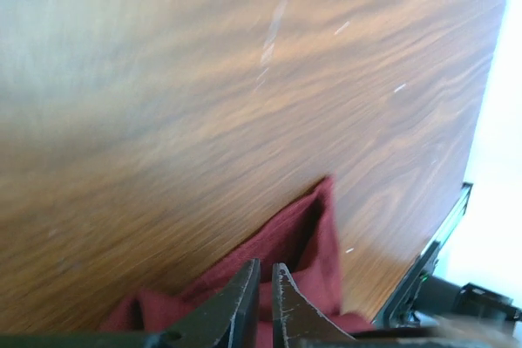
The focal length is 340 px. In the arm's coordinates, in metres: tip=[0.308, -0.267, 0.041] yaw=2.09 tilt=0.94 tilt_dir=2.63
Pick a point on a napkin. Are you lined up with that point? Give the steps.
Napkin: at (318, 240)
Spot straight below the gripper: (220, 246)
Offset right in the picture ≈ 0.079 m
Offset up in the picture ≈ -0.028 m
Picture right, in the arm's axes = (cos(yaw), sin(yaw)) = (cos(2.09), sin(2.09)) = (-0.496, 0.868)
Picture up, in the arm's axes = (-sin(yaw), cos(yaw)) = (-0.868, -0.496)
Move = offset right × picture right + offset up × picture up = 0.079 × (-0.496, 0.868) + (-0.028) × (-0.868, -0.496) = (-0.015, 0.082) m
Target = tip + move = (0.308, -0.267) + (-0.015, 0.082) = (0.293, -0.185) m
Distance to move = √((-0.015)² + 0.082²) = 0.083 m
Lined up (within 0.02 m)? 0.083 ≥ 0.02, so no
